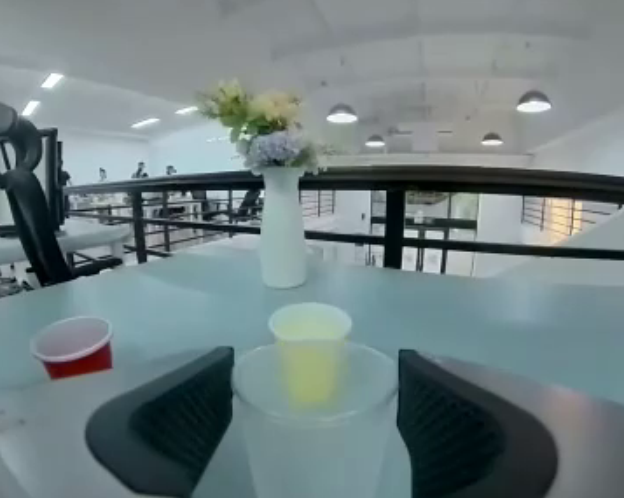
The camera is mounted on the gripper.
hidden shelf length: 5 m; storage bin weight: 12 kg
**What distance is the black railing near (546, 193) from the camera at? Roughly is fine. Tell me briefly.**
Roughly 61 cm from the viewpoint.

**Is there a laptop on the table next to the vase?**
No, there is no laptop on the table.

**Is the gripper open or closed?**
The gripper is open, with its two black fingers apart.

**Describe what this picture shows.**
A gripper with two black fingers is positioned around a clear cup at a pale table that also holds a yellowish cup, a red cup and a white vase of flowers, with a black railing and a bright indoor space behind.

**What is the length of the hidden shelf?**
5 m

